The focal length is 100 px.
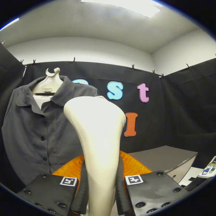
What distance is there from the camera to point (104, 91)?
1.10 m

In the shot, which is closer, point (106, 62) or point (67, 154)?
point (67, 154)

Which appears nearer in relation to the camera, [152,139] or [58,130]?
[58,130]

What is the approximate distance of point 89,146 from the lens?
0.10 metres

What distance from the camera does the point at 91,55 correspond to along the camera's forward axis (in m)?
1.82

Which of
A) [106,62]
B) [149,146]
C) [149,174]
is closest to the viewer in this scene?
[149,174]

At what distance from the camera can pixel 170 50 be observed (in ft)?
5.20

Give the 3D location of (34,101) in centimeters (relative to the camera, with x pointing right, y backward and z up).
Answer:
(-28.7, -30.6, 3.2)

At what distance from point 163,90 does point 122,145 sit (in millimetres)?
1163

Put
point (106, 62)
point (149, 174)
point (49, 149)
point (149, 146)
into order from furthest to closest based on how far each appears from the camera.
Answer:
point (106, 62), point (149, 146), point (49, 149), point (149, 174)

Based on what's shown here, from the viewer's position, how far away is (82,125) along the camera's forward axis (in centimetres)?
11.4

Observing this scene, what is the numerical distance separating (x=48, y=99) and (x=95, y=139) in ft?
1.08

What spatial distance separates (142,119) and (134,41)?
2.37 m

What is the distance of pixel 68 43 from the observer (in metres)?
1.73

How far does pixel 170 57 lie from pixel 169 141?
2.06 metres

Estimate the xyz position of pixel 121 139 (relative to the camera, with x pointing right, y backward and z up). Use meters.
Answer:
(0.166, -1.082, -0.411)

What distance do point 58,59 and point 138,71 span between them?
1.57 meters

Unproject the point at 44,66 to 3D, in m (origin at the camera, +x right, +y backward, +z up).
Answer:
(-0.840, -1.004, 0.647)

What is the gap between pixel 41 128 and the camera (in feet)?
0.97

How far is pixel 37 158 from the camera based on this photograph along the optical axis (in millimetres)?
253

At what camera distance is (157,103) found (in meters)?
1.29

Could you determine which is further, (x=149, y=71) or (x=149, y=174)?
(x=149, y=71)

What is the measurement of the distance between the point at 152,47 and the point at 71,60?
2.29m
